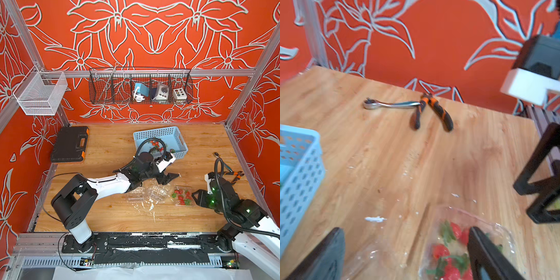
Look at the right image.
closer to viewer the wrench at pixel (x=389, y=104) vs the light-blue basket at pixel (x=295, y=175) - The light-blue basket.
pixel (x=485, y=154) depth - 38.8 centimetres.
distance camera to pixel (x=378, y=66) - 59.2 centimetres.
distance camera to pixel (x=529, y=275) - 24.3 centimetres.
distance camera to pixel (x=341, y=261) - 8.9 centimetres.
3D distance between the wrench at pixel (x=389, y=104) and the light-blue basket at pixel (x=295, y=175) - 29.3 centimetres.
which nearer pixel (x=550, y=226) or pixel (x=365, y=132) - Pixel (x=550, y=226).
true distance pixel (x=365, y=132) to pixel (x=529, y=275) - 35.5 centimetres.
